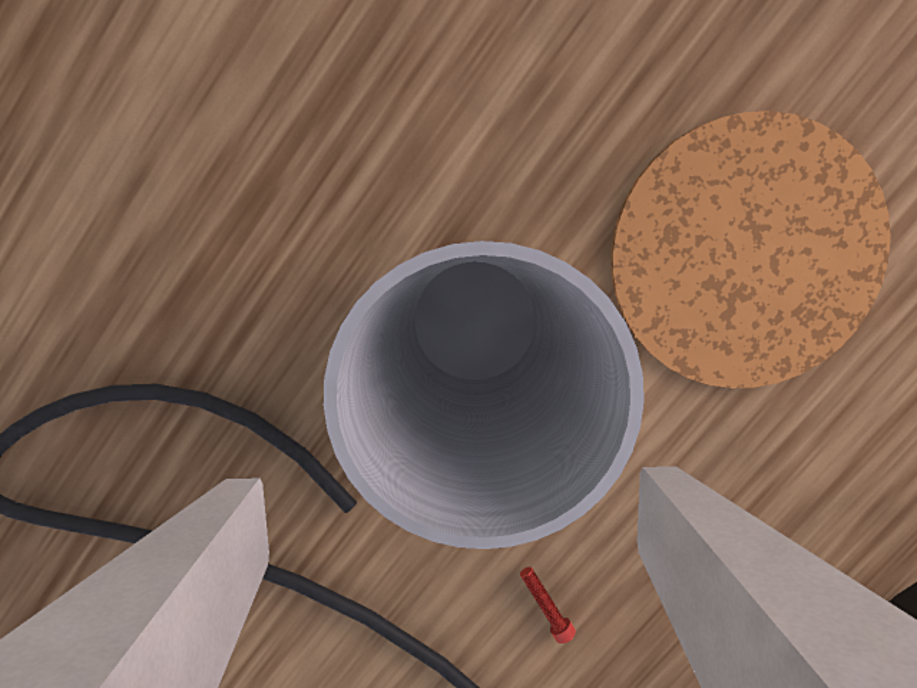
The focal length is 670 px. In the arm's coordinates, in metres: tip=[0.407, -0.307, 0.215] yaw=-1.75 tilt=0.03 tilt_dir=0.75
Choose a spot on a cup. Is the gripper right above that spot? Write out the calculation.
Cup: pixel (483, 394)
Where the gripper would land: (457, 358)
Offset right in the picture ≈ 0.010 m
Offset up in the picture ≈ -0.009 m
Picture right, in the arm's axes = (cos(yaw), sin(yaw)) = (cos(-1.75), sin(-1.75)) = (-0.178, -0.984)
Picture up, in the arm's axes = (-sin(yaw), cos(yaw)) = (0.984, -0.178)
Move = offset right × picture right + offset up × picture up = 0.010 × (-0.178, -0.984) + (-0.009) × (0.984, -0.178) = (-0.011, -0.008) m
Target = tip + move = (0.407, -0.307) + (-0.011, -0.008) = (0.396, -0.315) m
Length of the move = √((-0.011)² + (-0.008)²) = 0.014 m
Lined up (within 0.02 m)? 0.014 < 0.02, so yes
